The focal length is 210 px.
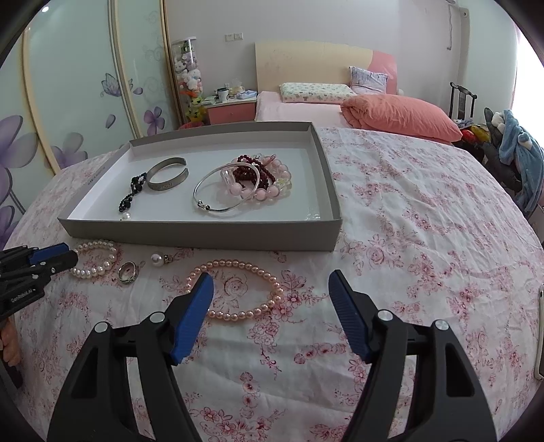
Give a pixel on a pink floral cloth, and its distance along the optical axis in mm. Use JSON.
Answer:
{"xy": [408, 238], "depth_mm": 165}

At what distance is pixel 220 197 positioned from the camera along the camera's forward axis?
0.709ft

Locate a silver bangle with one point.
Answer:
(217, 193)

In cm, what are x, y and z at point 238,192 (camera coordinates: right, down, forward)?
(-3.2, -2.8, 20.4)

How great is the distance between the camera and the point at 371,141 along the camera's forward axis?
31.5 centimetres

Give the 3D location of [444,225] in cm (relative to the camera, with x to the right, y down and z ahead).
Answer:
(19.0, 0.5, 17.3)

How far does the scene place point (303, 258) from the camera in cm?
16.0

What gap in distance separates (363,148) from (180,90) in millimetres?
2059

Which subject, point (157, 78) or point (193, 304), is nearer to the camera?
point (193, 304)

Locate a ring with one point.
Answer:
(126,272)

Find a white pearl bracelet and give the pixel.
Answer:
(94, 259)

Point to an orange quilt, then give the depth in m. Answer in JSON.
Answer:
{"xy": [400, 115], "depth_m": 0.851}

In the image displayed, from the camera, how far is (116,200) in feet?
0.754

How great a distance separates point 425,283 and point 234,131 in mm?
311

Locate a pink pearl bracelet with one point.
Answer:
[238, 288]

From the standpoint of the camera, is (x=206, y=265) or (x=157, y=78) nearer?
(x=206, y=265)

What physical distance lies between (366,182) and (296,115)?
48.88 inches

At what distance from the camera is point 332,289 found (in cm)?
10.7

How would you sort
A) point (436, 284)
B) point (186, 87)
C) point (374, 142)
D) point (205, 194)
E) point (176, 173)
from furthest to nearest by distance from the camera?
point (186, 87), point (374, 142), point (176, 173), point (205, 194), point (436, 284)

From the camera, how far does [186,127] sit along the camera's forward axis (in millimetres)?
1773

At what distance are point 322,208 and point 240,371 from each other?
15.2cm

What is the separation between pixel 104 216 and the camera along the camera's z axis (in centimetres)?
20.9

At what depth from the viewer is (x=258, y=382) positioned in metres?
0.097
